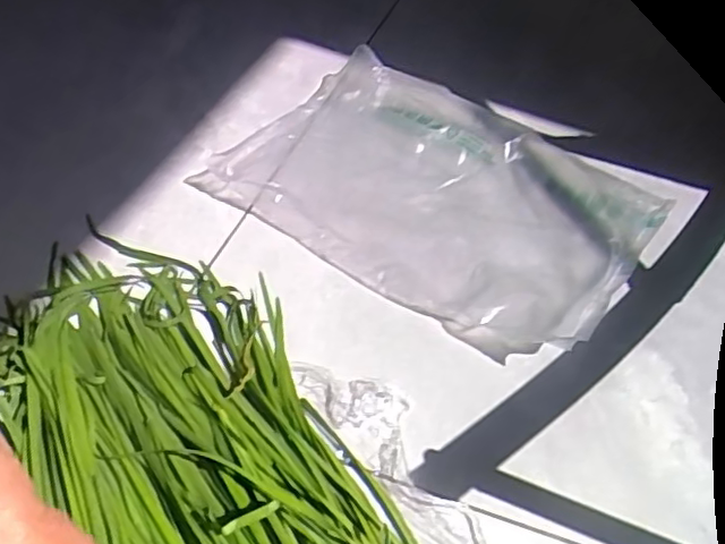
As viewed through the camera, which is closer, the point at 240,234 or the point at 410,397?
the point at 410,397

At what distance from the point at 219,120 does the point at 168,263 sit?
18.9cm

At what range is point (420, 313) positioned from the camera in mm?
501

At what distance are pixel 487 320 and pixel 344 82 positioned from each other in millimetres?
311

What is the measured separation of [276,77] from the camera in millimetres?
695

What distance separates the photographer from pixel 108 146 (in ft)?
2.147

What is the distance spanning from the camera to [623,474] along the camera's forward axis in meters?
0.423

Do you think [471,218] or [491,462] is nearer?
[491,462]

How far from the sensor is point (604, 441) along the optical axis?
437 millimetres

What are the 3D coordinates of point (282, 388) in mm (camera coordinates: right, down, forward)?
(-53, 77, 451)

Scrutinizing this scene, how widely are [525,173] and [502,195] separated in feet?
0.113

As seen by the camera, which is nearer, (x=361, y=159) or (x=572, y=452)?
(x=572, y=452)

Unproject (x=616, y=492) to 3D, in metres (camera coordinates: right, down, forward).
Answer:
(0.155, 0.134, 0.415)

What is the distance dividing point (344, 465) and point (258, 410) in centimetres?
6.4

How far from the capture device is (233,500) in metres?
0.382

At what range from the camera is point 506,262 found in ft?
1.750

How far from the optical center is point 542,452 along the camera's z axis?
0.430 meters

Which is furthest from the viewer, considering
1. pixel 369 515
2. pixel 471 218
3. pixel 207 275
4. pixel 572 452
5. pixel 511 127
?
pixel 511 127

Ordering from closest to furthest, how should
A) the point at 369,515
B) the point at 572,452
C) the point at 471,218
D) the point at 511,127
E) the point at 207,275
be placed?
1. the point at 369,515
2. the point at 572,452
3. the point at 207,275
4. the point at 471,218
5. the point at 511,127

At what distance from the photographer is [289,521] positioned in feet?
1.177

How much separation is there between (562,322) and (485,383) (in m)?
0.072

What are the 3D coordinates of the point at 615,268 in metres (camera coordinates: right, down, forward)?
(0.191, -0.003, 0.514)

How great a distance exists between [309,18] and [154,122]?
1.136ft
